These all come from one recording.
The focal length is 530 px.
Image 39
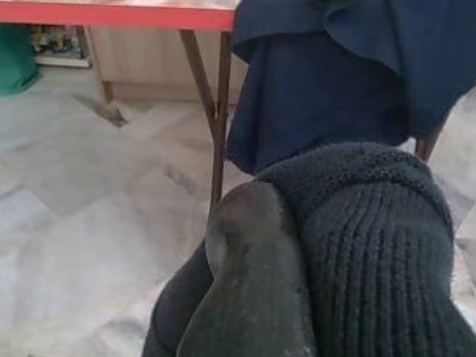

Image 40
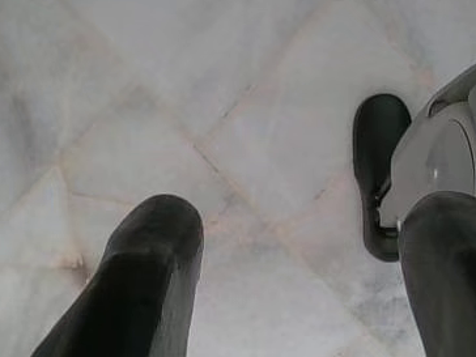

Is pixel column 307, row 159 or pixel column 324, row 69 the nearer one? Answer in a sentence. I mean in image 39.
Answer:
Pixel column 307, row 159 is in front.
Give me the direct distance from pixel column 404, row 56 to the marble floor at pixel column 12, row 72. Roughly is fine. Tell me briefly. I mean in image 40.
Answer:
Close to 0.46 m.
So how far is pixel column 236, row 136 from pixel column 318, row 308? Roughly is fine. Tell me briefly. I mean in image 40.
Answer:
approx 0.23 m
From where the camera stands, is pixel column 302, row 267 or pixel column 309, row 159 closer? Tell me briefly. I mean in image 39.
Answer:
Pixel column 302, row 267, by the look of it.
